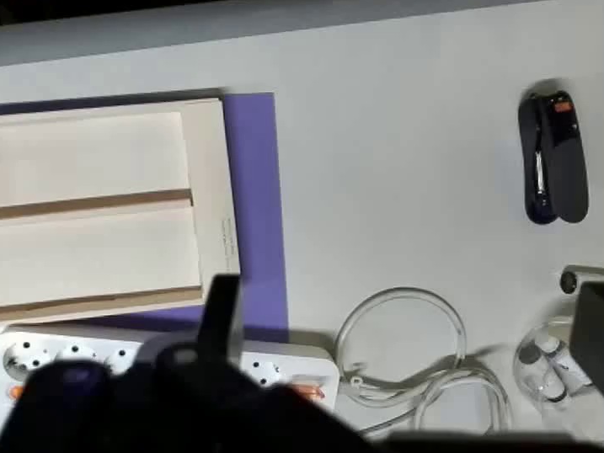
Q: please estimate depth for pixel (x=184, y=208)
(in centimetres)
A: 57.3
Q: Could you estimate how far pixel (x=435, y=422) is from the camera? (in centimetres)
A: 66.7
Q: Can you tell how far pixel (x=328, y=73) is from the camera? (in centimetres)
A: 58.5
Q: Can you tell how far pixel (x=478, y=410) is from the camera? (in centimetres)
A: 67.4
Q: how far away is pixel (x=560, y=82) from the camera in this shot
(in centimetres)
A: 62.9
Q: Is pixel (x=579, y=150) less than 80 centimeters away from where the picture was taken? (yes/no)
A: yes
